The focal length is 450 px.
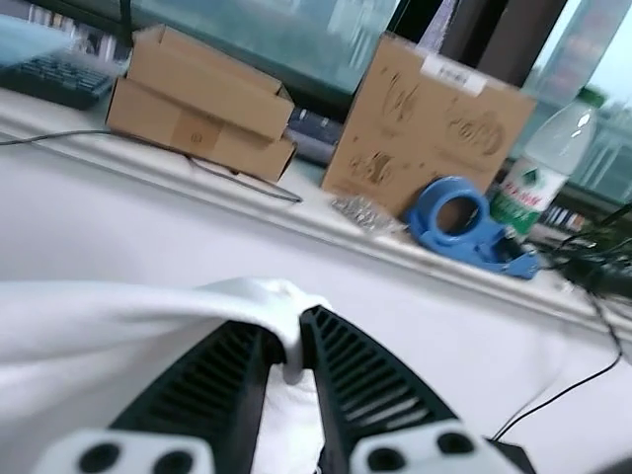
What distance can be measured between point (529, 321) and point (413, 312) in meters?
0.16

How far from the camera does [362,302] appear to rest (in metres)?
0.58

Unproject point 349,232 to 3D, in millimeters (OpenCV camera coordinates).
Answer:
(45, 2, 527)

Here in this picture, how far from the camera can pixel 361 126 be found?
553mm

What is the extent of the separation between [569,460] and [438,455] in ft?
2.67

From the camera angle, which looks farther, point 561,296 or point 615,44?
point 615,44

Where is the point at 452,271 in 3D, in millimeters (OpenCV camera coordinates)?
(176, 50, 557)

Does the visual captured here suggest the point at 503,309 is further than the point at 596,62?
No

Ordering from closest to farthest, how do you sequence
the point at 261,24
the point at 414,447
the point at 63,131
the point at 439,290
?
the point at 414,447
the point at 63,131
the point at 439,290
the point at 261,24

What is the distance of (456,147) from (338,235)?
0.19m

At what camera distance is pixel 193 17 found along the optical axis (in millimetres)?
830

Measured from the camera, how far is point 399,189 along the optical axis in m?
0.58

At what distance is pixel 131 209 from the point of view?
515 mm

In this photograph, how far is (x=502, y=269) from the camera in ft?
1.87

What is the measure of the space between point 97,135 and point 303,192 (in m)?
0.24

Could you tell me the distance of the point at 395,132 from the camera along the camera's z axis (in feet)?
1.82

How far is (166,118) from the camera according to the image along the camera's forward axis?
0.49 meters

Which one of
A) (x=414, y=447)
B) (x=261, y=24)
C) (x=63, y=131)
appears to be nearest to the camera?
(x=414, y=447)

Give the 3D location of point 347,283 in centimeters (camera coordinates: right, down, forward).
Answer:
(4.5, 6.7, 56.5)

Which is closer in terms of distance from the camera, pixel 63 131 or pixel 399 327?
pixel 63 131

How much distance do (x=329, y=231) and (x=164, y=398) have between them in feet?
1.45

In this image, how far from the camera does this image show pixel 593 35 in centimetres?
85.2

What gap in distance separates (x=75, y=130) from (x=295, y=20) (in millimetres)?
522
